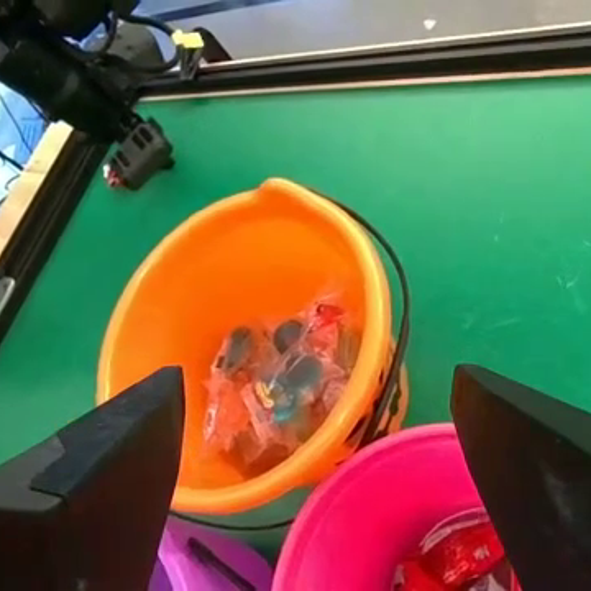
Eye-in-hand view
lateral correction for the pink bucket at 366,509: 3 centimeters right.
fingertip-to-orange bucket at 173,312 distance: 23 centimeters.
jaw tips to the pink bucket at 366,509 forward along the gripper's pointing direction: 10 centimeters.
